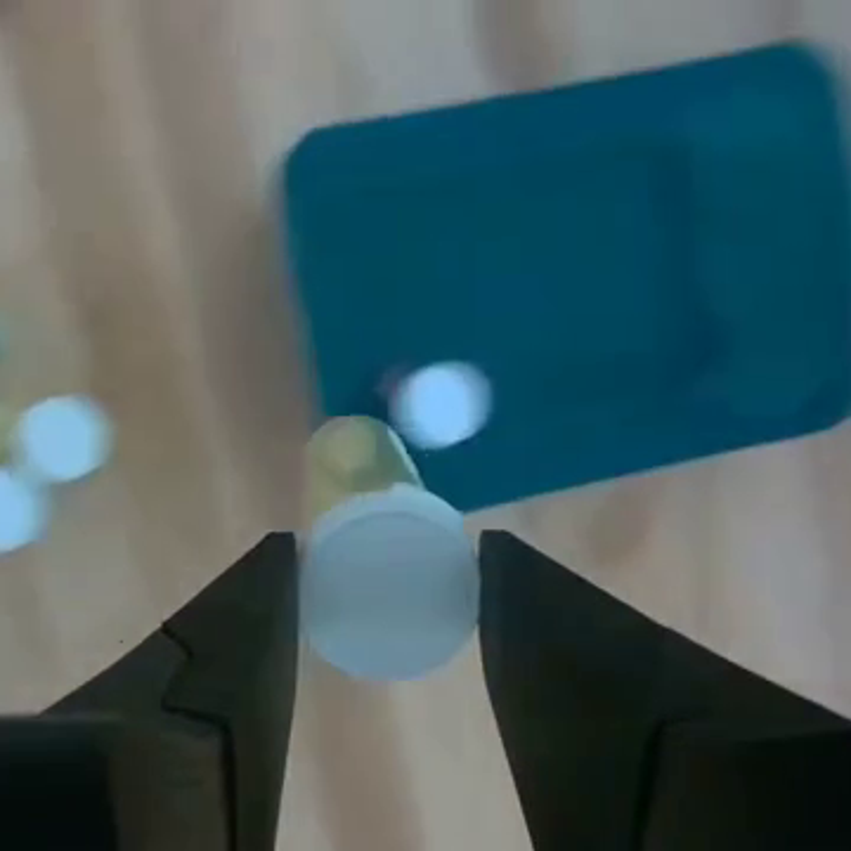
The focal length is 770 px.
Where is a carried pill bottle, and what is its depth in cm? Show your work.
Pixel: (386, 575)
Edges: (303, 548), (473, 548)
Apparent size = 473 - 303 = 170 px
True size ≈ 2.3 cm
Distance = focal length × true size / apparent size = 770 × 2.3 / 170 = 10.4 cm
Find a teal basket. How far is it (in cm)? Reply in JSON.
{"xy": [670, 261], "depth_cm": 31.1}
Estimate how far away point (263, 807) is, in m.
0.077
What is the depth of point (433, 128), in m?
0.238
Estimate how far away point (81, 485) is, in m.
0.301
